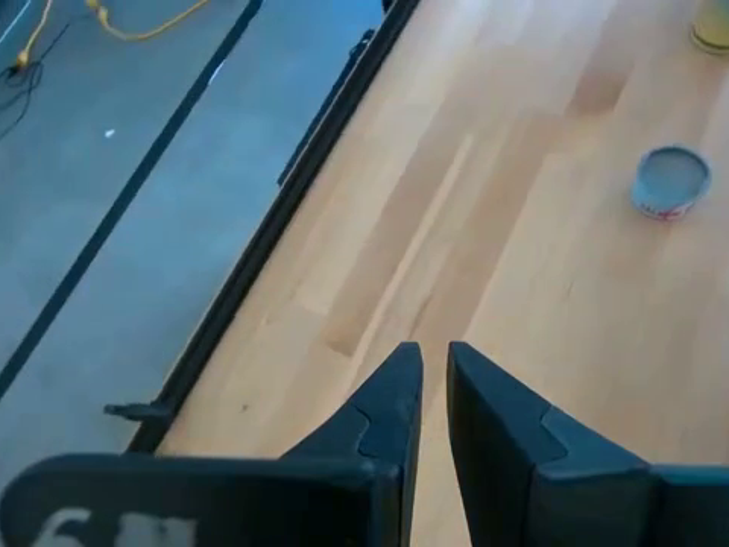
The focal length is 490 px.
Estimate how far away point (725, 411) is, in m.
0.410
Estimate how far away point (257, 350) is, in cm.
52.9
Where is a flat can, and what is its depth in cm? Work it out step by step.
Location: (670, 180)
Endpoints: (661, 217), (681, 147)
Size in pixels = √((681 - 661)² + (217 - 147)²) = 73 px
Actual size ≈ 7.3 cm
Distance = focal length × actual size / size in pixels = 490 × 7.3 / 73 = 49.0 cm
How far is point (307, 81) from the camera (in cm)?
189.3
